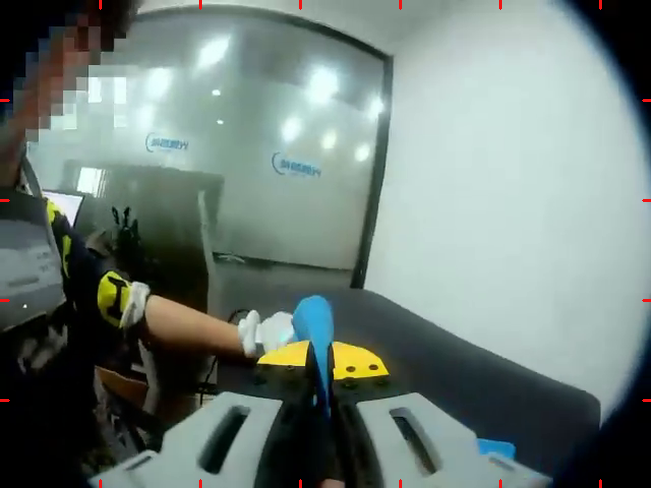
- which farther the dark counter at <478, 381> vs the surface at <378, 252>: surface at <378, 252>
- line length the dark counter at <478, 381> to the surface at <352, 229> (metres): 0.933
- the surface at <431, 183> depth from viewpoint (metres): 0.788
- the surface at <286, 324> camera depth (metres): 0.232
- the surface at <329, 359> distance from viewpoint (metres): 0.098
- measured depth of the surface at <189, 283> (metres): 0.867
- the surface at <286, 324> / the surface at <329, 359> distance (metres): 0.146
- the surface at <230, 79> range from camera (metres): 0.766
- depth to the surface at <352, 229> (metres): 1.133
